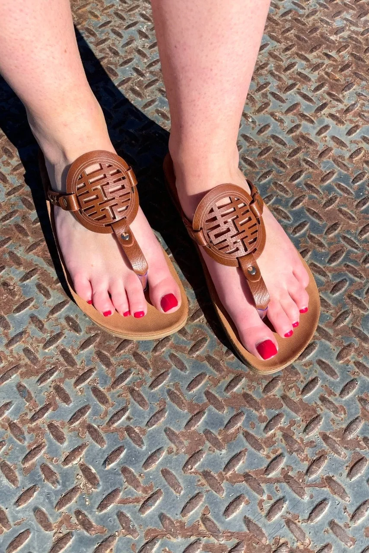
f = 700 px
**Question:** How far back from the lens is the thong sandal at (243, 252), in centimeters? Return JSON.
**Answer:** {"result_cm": 59.3}

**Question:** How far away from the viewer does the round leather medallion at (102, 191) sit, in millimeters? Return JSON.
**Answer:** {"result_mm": 595}

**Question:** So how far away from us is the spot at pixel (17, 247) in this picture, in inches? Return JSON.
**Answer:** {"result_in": 26.4}

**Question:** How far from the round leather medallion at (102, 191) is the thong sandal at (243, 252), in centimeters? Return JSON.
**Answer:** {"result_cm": 13.1}

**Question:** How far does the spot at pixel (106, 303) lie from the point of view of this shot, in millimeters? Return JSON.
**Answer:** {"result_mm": 618}

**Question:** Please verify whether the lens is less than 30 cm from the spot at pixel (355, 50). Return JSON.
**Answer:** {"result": false}

